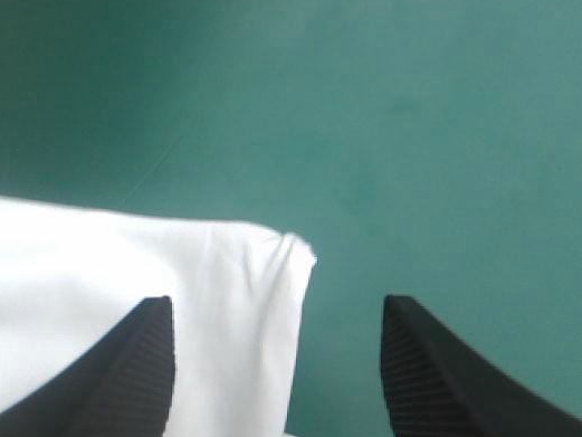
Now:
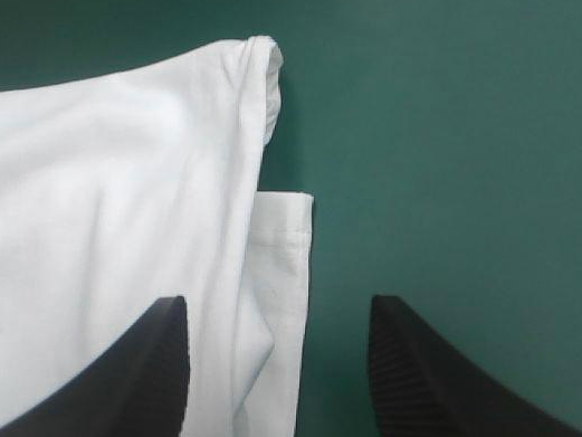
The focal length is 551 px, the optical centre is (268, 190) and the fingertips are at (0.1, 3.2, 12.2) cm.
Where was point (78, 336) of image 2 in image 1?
out of view
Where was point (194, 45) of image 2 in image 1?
[207, 214]
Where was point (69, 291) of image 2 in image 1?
out of view
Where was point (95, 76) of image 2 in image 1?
[78, 206]
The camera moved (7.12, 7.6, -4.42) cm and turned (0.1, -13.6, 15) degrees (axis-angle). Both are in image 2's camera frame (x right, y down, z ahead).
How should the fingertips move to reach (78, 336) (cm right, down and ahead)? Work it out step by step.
In image 1: out of view, so can't triangulate
Estimated depth ≈ 24.6 cm
Right of the camera = (x - centre x) × depth / focal length = (78 - 268) × 24.6 / 551 = -8.5 cm
Down from the camera = (y - centre y) × depth / focal length = (336 - 190) × 24.6 / 551 = 6.5 cm
Offset = (right, down, depth) - fingertips = (-8.5, 6.5, 24.6) - (0.1, 3.2, 12.2) = (-8.6, 3.3, 12.4) cm
Is that point where the fingertips would close? no
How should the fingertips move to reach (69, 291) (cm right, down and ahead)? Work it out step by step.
In image 1: out of view, so can't triangulate
Estimated depth ≈ 25.4 cm
Right of the camera = (x - centre x) × depth / focal length = (69 - 268) × 25.4 / 551 = -9.2 cm
Down from the camera = (y - centre y) × depth / focal length = (291 - 190) × 25.4 / 551 = 4.7 cm
Offset = (right, down, depth) - fingertips = (-9.2, 4.7, 25.4) - (0.1, 3.2, 12.2) = (-9.3, 1.5, 13.2) cm
Is that point where the fingertips would close? no
